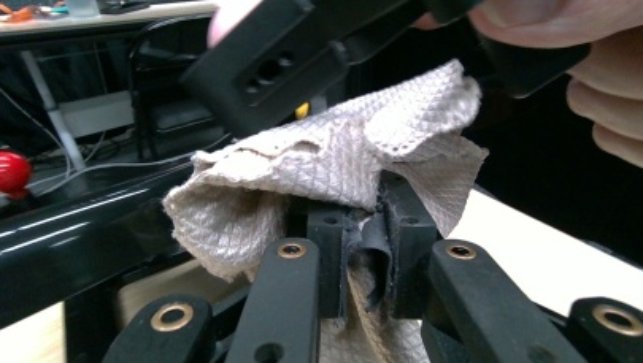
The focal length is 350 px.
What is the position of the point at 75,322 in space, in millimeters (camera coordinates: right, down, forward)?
(-214, 123, 301)

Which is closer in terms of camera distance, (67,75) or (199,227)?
(199,227)

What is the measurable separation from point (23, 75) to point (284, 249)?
199.1 cm

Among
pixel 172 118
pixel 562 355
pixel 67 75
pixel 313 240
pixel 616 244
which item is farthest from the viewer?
pixel 67 75

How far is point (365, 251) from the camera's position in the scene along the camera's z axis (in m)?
0.09

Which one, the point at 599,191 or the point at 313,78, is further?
the point at 599,191

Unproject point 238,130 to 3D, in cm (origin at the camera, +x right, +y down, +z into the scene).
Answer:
(-2.1, -1.3, 8.9)

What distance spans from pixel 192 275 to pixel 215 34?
30.8 centimetres

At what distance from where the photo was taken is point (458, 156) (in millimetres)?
107

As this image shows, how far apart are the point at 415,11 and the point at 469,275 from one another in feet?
0.16

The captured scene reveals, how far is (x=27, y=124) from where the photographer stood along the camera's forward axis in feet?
5.27

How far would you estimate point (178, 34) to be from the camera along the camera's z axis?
101.1cm

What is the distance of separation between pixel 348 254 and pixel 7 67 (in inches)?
78.59

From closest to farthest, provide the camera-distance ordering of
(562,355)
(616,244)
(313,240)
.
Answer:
(562,355) → (313,240) → (616,244)

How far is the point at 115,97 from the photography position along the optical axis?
4.841 ft

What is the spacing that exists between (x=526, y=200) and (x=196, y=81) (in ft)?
1.89

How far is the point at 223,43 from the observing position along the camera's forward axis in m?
0.08

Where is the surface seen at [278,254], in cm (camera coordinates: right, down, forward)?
(-0.9, 1.5, 7.1)

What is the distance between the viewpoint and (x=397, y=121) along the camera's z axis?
3.70 inches

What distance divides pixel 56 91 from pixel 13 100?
0.17 m

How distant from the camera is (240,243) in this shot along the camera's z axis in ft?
0.32

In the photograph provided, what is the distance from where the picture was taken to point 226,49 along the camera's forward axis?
0.08 meters

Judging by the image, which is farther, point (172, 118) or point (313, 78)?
point (172, 118)
